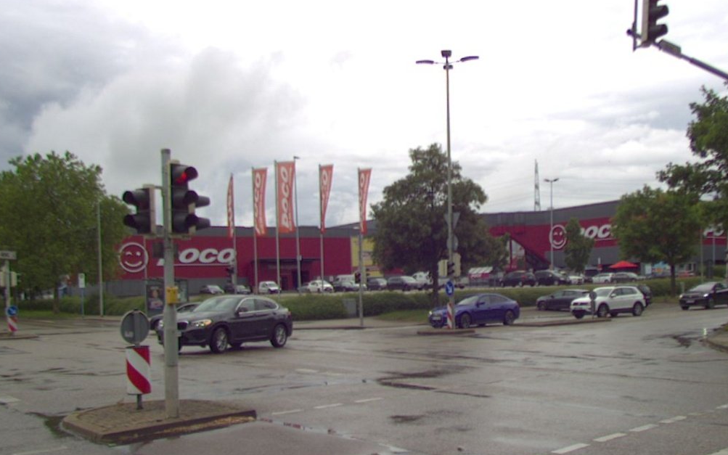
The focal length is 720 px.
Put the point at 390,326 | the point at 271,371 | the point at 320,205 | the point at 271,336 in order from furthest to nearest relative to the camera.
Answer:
the point at 320,205 → the point at 390,326 → the point at 271,336 → the point at 271,371

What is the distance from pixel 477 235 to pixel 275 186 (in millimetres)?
12297

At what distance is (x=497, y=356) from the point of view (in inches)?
663

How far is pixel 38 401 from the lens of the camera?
1102cm

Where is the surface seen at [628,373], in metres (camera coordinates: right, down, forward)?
(4.67, 2.50, 12.44)

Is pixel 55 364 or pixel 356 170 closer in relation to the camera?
pixel 55 364

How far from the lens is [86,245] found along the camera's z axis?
6441cm

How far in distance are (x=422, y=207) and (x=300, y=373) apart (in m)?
26.1

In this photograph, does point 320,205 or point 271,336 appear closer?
point 271,336

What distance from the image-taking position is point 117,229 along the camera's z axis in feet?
223

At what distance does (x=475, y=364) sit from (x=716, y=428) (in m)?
7.53

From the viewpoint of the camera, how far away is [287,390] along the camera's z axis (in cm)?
1141

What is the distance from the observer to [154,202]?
29.0 ft

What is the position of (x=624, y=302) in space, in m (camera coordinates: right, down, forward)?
(13.62, 3.76, 37.07)

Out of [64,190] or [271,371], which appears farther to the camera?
[64,190]

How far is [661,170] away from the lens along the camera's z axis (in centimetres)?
2586

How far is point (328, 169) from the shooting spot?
44.3 metres

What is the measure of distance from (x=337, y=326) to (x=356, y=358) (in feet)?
61.8

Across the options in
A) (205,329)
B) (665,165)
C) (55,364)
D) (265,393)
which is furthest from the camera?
(665,165)

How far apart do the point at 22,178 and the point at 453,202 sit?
4038 cm

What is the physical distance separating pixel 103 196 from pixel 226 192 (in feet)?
97.3

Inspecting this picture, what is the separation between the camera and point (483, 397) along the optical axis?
983cm

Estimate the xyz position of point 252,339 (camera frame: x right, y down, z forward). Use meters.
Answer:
(-3.30, 3.24, 21.35)
